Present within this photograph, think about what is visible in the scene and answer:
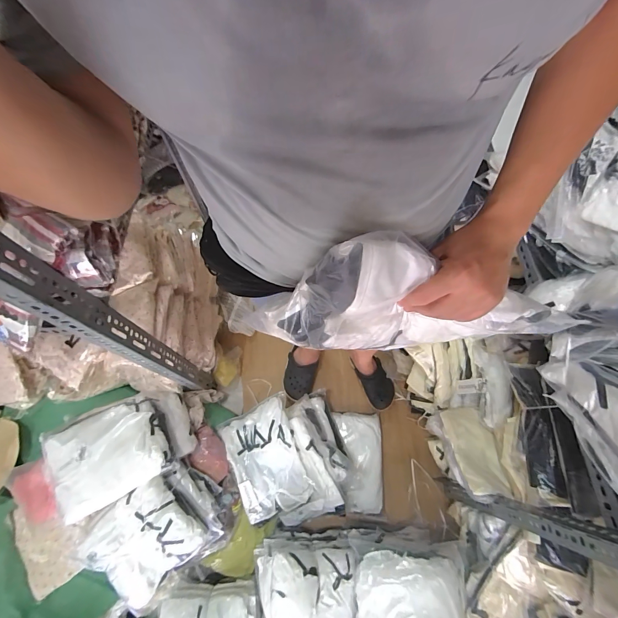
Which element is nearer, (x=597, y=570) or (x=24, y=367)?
(x=597, y=570)

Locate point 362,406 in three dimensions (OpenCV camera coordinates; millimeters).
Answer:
(203, 369, 1172)

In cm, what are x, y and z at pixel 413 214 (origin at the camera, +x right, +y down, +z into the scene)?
(9.1, -8.2, 27.1)

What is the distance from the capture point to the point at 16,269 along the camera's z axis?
41.0cm

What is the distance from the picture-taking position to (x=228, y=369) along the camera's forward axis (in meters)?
1.17

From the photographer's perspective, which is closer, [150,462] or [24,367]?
[150,462]

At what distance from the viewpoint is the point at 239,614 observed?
2.625 feet

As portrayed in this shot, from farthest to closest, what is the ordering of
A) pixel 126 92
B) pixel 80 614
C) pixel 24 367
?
1. pixel 24 367
2. pixel 80 614
3. pixel 126 92

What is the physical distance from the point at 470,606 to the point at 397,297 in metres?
0.94

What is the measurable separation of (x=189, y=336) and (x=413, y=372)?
2.529 feet

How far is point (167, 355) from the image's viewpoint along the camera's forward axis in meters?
0.83

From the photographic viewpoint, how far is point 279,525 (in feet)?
3.27

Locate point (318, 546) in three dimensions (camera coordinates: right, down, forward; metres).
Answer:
(0.027, 0.662, 0.866)

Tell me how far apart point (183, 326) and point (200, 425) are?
1.071 feet

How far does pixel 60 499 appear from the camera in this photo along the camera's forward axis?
0.82m

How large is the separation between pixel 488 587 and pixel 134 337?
3.320ft

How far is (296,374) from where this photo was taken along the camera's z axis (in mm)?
1177

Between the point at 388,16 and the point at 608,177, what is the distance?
507 mm

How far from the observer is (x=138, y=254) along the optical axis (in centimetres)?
96.8

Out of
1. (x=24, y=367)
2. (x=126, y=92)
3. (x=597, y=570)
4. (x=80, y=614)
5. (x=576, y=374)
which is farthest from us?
(x=24, y=367)

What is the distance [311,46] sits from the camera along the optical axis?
0.15m

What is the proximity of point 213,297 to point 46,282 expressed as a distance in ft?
2.56

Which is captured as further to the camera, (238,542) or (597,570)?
(238,542)
